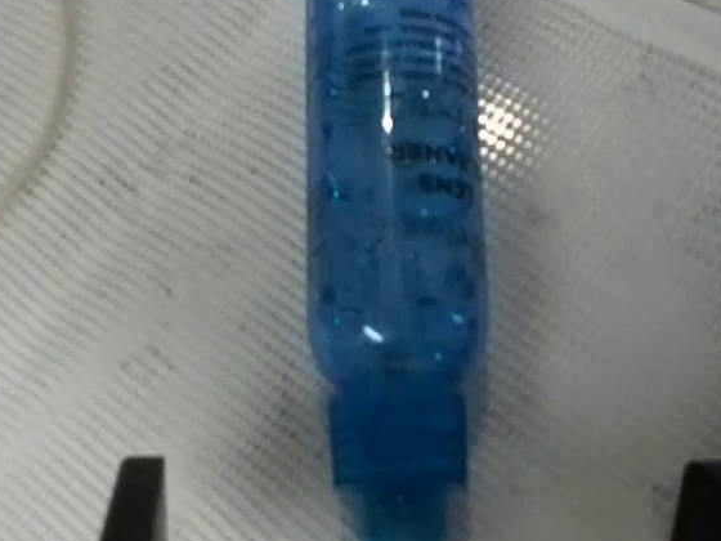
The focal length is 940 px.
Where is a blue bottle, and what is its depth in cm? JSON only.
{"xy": [399, 285], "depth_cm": 15.9}
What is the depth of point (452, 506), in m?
0.168
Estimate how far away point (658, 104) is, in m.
0.176
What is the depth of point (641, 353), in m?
0.166
